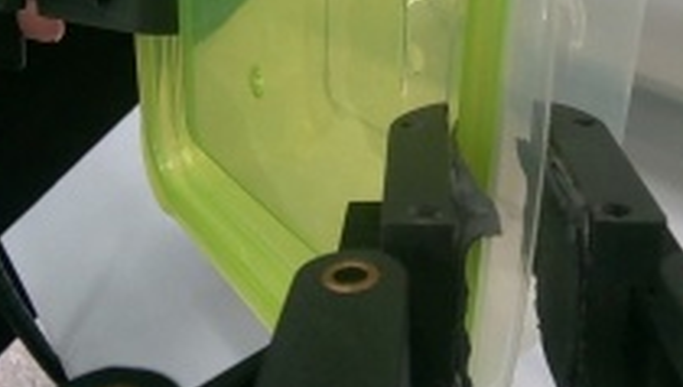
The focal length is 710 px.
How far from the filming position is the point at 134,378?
0.06 m

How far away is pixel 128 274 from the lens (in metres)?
0.45

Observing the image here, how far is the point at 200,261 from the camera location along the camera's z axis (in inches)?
16.65

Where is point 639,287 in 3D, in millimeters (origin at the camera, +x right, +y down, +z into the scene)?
(31, 10, 72)

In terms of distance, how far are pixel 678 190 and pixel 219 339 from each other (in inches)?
9.35

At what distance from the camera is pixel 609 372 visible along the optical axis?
7.6 cm

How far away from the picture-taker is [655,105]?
0.31m

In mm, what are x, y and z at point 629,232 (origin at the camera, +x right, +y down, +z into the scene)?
(29, 4, 69)

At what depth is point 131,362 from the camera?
0.41 m

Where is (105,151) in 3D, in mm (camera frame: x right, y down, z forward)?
(-171, -33, 544)

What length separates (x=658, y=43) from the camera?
1.032 ft

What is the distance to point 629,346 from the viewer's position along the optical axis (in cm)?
7.5

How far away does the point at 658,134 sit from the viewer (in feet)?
1.00
